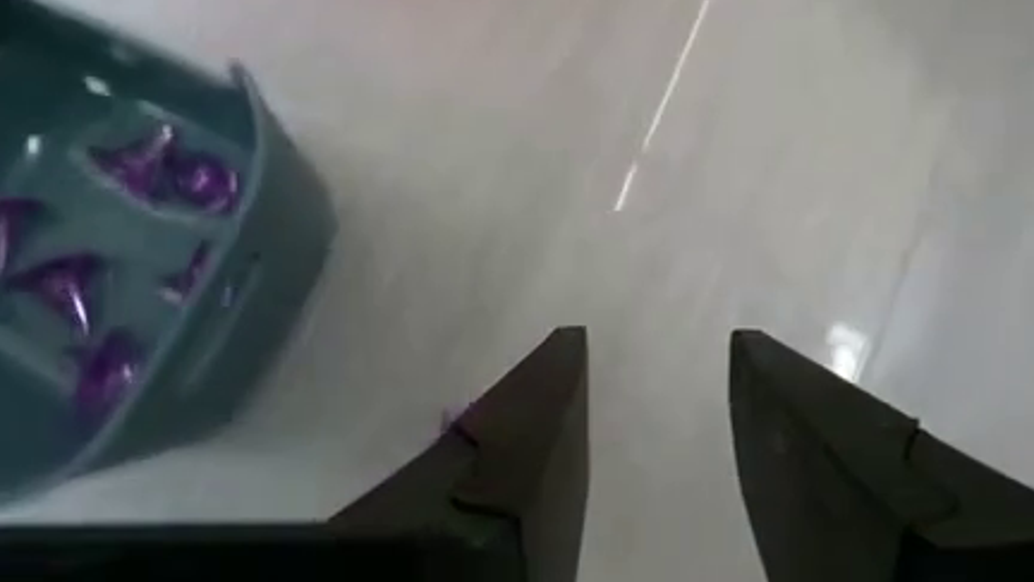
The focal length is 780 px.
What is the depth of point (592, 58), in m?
0.224
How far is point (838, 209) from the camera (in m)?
0.207
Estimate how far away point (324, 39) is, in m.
0.234
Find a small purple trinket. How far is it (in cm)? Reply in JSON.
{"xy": [61, 281], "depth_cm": 21.4}
